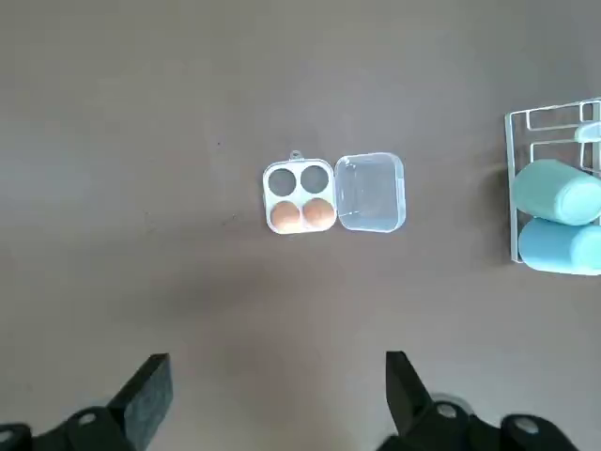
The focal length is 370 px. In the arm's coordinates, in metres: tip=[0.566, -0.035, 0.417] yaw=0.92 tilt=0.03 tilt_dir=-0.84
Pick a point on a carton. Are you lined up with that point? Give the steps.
Carton: pixel (334, 194)
Spot straight below the gripper: (297, 228)
Error right in the image ≈ 0.053 m
Error up in the image ≈ 0.048 m
Image right, in the arm's axes = (cos(yaw), sin(yaw)) = (cos(0.92), sin(0.92)) = (0.606, 0.796)
Image up, in the arm's axes = (-sin(yaw), cos(yaw)) = (-0.796, 0.606)
Move = error right × image right + error up × image up = 0.053 × (0.606, 0.796) + 0.048 × (-0.796, 0.606) = (-0.006, 0.071) m
Target = tip + move = (0.566, -0.035) + (-0.006, 0.071) = (0.560, 0.036) m
Distance to move = √((-0.006)² + 0.071²) = 0.071 m
Lined up (within 0.02 m)? 0.071 ≥ 0.02, so no
